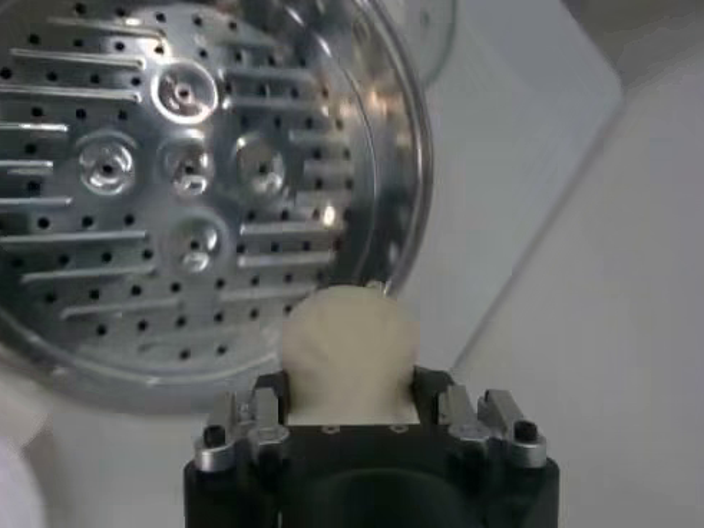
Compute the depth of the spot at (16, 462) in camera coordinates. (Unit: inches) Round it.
14
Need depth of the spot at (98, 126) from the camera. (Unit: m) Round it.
0.30
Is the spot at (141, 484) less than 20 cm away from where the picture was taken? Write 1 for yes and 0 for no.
0
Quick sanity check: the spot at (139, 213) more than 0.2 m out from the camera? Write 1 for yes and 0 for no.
1
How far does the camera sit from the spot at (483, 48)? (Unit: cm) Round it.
61
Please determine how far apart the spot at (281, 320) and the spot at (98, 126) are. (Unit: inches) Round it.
7
